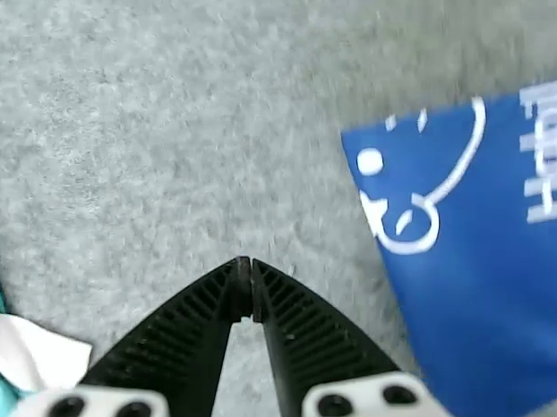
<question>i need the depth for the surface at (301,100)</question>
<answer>The surface at (301,100) lies at roughly 20.4 centimetres from the camera.</answer>
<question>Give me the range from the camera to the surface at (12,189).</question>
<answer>The surface at (12,189) sits 21.6 centimetres from the camera.</answer>
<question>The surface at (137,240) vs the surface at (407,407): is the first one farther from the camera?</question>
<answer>yep</answer>
